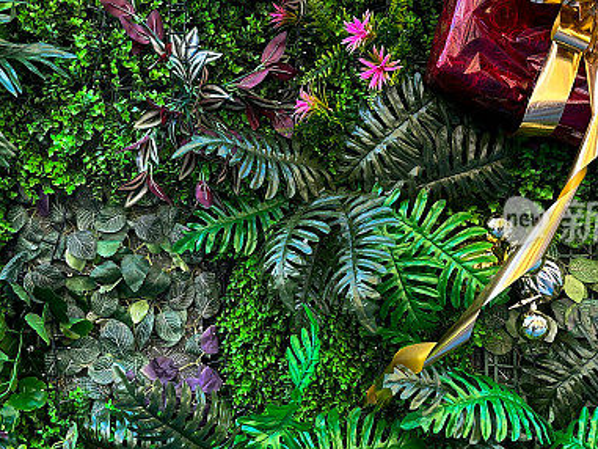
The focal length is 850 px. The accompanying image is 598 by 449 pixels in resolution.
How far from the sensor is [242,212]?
6.75ft

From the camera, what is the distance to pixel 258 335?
2.09 meters

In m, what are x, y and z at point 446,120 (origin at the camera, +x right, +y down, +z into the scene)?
(0.36, -0.26, 2.14)

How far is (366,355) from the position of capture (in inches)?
83.4

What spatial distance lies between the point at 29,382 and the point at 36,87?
73 cm

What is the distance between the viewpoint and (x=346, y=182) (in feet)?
6.92

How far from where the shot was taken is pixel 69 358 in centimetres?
208

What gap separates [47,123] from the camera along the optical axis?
2047 mm

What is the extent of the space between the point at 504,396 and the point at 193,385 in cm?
74

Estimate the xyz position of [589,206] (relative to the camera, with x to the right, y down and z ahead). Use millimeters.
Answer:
(721, -46, 2197)

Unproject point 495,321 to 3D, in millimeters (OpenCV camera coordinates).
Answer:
(484, 240, 2169)

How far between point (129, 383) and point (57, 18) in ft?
2.99

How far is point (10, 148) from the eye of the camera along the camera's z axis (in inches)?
79.2

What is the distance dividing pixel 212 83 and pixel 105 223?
1.43 feet

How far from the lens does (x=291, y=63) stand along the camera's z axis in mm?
2112

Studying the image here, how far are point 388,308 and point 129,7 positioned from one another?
3.16 feet

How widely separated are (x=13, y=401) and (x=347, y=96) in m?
1.10

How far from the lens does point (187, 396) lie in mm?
2043
